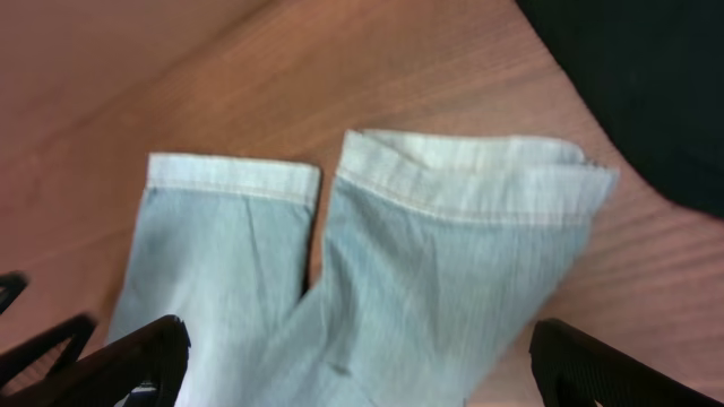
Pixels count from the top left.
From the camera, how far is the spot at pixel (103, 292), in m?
0.41 metres
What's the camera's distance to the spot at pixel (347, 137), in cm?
31 centimetres
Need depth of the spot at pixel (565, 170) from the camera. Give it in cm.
24 centimetres
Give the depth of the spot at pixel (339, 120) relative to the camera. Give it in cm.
31 centimetres
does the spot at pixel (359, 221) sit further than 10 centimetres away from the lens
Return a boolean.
true
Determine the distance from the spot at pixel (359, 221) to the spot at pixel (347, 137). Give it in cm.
7 centimetres
